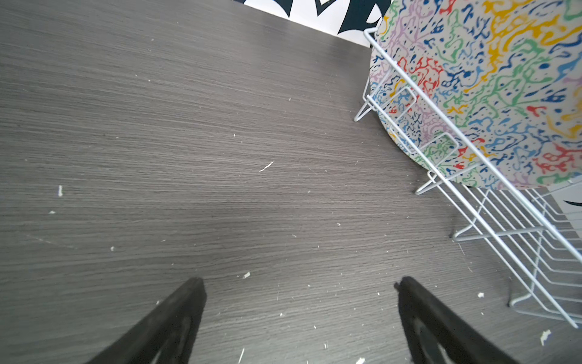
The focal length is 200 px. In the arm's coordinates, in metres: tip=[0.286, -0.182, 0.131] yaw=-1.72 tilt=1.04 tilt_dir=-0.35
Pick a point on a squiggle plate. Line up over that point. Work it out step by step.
Squiggle plate: at (491, 94)
Where the gripper would land: (253, 298)
Gap right in the picture ~ 0.230 m
Gap up in the picture ~ 0.188 m
Picture right, in the arm's axes = (cos(yaw), sin(yaw)) = (cos(-1.72), sin(-1.72)) = (-0.149, -0.989)
Picture up, in the arm's axes = (-sin(yaw), cos(yaw)) = (0.989, -0.149)
Move = gap right * picture right + gap up * picture up = 0.230 * (-0.149, -0.989) + 0.188 * (0.989, -0.149) = (0.152, -0.255) m
Target = tip + move = (0.286, -0.182) + (0.152, -0.255) = (0.438, -0.437) m
Length of the move = sqrt(0.152**2 + (-0.255)**2) = 0.297 m
Lined up to begin with (within 0.02 m)? 0.297 >= 0.02, so no
